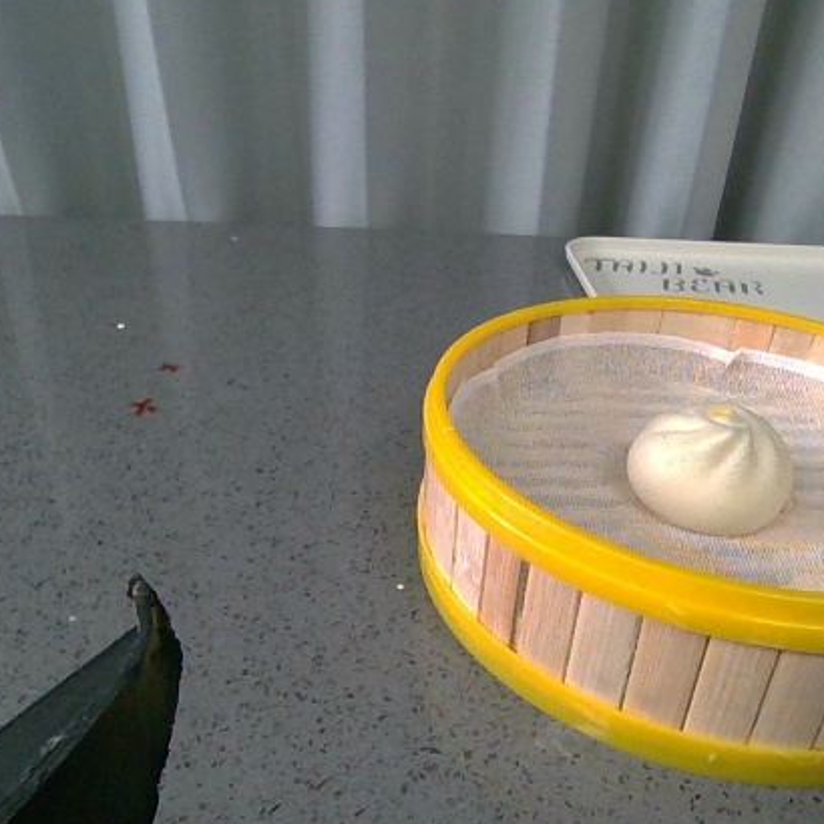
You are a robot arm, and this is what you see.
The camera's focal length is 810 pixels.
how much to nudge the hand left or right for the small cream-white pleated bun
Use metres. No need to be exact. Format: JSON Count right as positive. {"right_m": 0.09}
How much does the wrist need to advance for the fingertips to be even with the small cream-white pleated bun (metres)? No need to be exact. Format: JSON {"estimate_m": 0.16}
